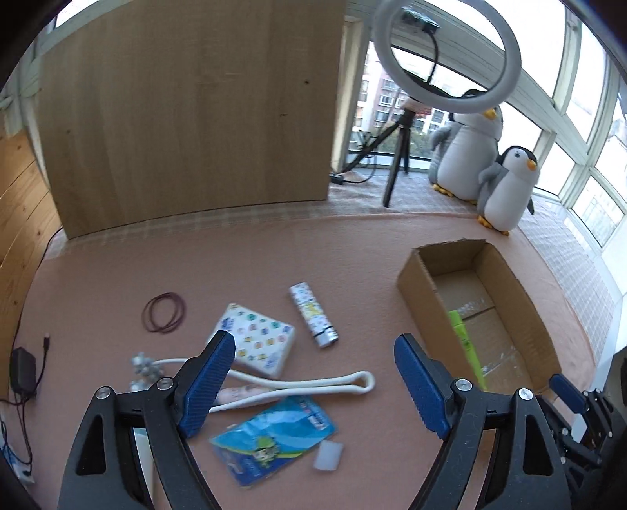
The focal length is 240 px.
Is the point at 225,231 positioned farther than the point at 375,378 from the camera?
Yes

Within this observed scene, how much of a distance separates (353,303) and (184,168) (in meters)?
0.322

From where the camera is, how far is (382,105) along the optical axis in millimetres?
421

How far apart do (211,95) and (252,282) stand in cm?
27.6

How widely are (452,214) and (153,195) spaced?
1.904 feet

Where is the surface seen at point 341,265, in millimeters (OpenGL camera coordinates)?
(36, 3, -327)

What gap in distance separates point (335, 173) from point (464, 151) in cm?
30.9

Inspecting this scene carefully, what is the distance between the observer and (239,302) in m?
0.273

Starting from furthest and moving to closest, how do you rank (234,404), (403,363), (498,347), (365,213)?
1. (365,213)
2. (498,347)
3. (234,404)
4. (403,363)

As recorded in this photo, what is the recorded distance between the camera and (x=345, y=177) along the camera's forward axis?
0.482 meters

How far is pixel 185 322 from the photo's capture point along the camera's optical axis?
24.7 centimetres

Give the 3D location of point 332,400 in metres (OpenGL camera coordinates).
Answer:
(0.017, -0.132, -0.214)

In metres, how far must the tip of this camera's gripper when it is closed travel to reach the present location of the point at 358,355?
0.141

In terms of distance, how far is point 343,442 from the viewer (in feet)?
0.610

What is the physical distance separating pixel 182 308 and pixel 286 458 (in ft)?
0.667

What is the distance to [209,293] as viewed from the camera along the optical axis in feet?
0.904

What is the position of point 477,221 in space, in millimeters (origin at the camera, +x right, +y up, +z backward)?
(376, 106, -460)

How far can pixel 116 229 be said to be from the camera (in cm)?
32.7

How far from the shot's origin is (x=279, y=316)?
0.881 ft

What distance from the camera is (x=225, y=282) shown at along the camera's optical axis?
0.289 metres

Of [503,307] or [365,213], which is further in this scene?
[365,213]

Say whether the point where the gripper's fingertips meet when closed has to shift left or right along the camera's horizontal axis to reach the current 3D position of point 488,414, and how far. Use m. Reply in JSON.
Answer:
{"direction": "right", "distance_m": 0.059}

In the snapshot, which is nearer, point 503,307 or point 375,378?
point 375,378

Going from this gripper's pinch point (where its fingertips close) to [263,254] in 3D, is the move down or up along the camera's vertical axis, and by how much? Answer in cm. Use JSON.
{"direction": "up", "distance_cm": 5.3}

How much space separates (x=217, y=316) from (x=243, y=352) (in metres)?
0.071

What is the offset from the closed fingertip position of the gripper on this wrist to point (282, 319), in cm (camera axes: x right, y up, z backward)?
(-3.6, -2.4, -13.6)

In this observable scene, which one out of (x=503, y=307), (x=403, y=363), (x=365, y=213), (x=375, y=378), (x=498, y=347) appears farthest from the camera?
(x=365, y=213)
